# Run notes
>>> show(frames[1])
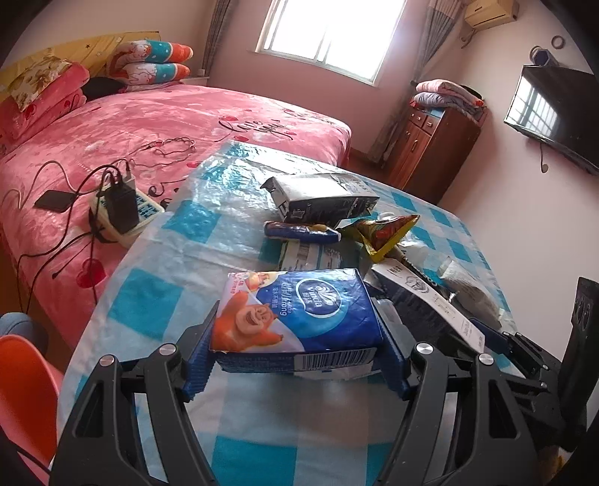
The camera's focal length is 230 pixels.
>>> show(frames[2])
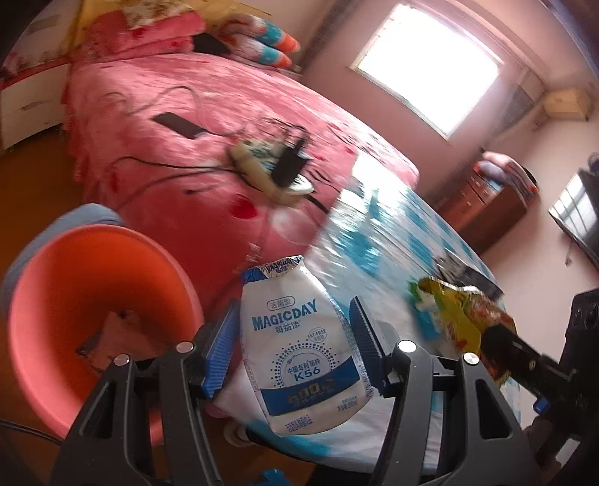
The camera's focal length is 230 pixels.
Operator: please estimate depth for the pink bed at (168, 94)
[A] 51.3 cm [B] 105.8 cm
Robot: A
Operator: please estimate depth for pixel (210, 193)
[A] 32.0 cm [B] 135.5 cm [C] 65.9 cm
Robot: A
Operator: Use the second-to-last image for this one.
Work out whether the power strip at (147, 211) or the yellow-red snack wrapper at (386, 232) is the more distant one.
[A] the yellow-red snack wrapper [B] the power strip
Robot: B
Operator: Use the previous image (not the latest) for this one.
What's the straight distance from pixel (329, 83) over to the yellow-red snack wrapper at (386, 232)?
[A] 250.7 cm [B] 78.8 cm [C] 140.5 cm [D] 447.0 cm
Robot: A
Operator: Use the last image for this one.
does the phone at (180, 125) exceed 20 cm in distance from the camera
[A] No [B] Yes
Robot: B
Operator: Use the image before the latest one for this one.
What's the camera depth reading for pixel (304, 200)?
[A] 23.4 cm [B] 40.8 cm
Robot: A
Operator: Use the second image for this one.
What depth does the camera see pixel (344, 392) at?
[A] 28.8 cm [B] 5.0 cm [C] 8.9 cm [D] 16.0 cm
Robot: C
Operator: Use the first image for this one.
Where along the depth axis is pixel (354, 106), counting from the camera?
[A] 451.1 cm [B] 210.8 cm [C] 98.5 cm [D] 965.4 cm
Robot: B
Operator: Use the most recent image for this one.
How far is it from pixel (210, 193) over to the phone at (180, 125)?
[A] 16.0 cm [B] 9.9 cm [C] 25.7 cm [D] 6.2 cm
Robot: C
